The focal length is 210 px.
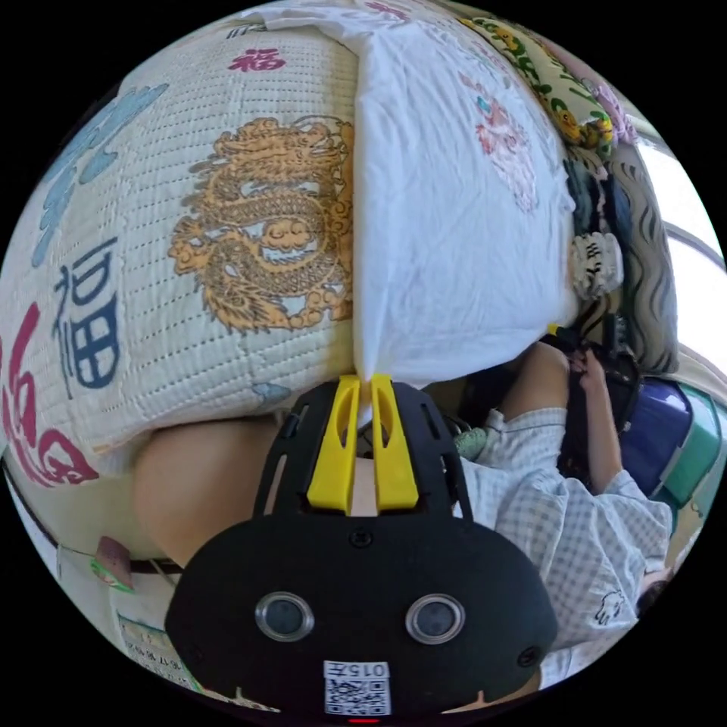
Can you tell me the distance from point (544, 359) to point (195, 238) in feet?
2.337

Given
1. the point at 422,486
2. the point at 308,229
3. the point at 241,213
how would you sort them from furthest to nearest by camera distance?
the point at 308,229, the point at 241,213, the point at 422,486

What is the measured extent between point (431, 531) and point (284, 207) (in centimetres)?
19.5

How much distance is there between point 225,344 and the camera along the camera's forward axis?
0.126m

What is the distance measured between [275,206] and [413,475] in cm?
18.2

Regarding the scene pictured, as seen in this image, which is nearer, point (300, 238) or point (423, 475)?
point (423, 475)

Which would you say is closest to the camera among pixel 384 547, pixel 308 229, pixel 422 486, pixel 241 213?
pixel 384 547

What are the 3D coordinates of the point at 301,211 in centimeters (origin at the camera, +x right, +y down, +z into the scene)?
(-4.9, -12.0, 12.9)

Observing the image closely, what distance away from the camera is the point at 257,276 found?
12.6 centimetres

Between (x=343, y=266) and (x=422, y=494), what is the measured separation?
15.4cm

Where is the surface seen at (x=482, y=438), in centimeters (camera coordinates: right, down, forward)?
(25.0, 14.3, 40.5)

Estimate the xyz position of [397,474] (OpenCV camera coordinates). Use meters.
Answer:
(0.011, 0.035, 0.068)

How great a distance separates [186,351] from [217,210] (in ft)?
0.323

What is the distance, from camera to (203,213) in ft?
0.305

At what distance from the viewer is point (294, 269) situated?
5.30 inches

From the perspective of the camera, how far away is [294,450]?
7.6 cm

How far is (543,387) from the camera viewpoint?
0.434 metres

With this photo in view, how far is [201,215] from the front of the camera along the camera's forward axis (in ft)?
0.304

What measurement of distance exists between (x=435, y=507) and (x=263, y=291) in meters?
0.153

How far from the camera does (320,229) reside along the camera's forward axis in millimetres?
140

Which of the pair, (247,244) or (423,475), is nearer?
(423,475)

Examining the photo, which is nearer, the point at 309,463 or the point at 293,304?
the point at 309,463

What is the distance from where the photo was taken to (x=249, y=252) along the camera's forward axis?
0.393 ft
